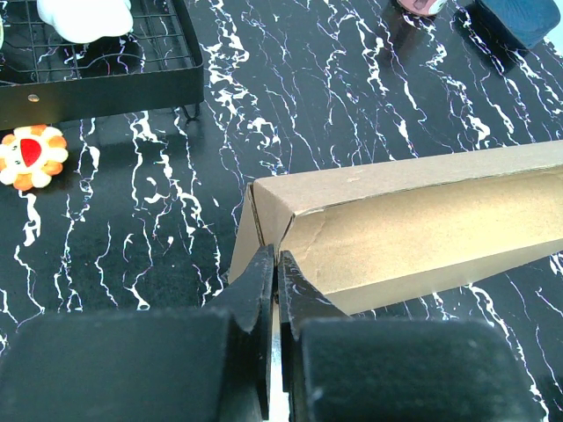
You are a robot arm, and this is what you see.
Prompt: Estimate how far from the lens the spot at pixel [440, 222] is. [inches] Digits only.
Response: 7.9

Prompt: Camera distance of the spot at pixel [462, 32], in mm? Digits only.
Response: 566

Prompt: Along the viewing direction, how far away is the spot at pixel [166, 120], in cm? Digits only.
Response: 38.3

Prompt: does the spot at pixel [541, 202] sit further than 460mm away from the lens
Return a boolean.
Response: false

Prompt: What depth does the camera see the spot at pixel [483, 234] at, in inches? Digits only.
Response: 8.0

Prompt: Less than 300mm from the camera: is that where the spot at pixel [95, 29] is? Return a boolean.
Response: false

